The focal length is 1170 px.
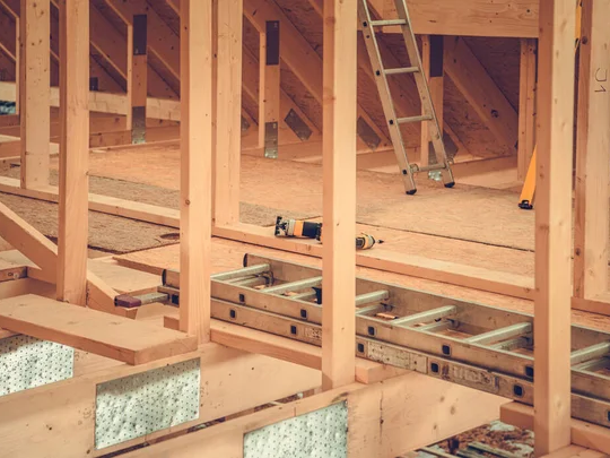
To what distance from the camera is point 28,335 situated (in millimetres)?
3441

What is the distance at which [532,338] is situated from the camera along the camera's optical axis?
321cm

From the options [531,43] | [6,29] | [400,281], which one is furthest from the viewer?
[6,29]

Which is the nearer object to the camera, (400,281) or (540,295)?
(540,295)

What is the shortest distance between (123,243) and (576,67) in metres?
2.35

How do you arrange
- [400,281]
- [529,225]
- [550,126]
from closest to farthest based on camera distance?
[550,126] < [400,281] < [529,225]

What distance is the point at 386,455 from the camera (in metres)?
3.13

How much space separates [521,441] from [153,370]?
165 cm

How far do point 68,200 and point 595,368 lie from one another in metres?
1.66

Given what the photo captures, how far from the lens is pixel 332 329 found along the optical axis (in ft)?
9.82

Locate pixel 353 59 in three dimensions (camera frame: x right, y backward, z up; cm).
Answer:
(12, -291, 42)

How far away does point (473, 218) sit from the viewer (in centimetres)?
502

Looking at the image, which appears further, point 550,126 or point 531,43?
point 531,43

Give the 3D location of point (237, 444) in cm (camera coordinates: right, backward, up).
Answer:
(-16, -276, -51)

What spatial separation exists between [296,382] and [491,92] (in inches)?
147

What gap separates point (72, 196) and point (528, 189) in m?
2.36

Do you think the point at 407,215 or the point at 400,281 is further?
the point at 407,215

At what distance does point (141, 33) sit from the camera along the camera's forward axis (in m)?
7.89

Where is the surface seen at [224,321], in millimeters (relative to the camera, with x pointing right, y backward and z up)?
(-244, -3514, -279)

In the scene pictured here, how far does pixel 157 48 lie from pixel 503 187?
2.95 metres

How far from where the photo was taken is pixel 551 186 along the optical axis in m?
2.60

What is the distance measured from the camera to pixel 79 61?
141 inches

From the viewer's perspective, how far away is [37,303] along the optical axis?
362 centimetres
